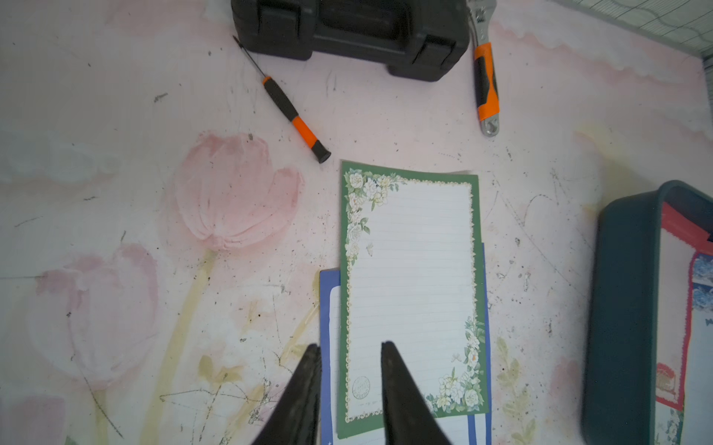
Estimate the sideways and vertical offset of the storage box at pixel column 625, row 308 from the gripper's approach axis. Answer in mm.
Right: 330 millimetres; down: 141 millimetres

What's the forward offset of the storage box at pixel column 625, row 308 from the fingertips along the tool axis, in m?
0.159 metres

